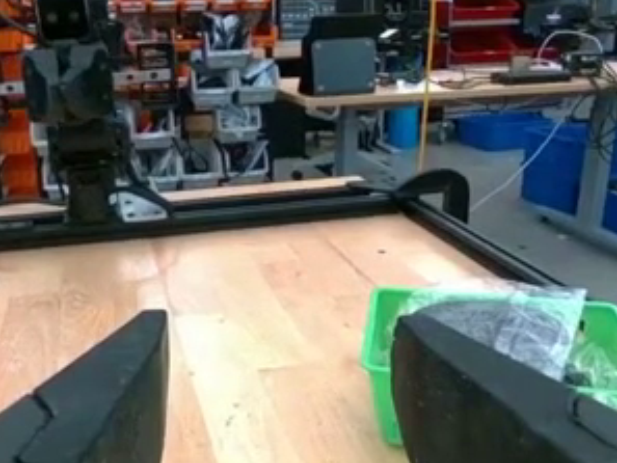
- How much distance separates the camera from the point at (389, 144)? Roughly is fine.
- about 14 ft
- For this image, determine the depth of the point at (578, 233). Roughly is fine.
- about 11 ft
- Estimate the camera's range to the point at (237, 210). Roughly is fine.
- about 3 ft
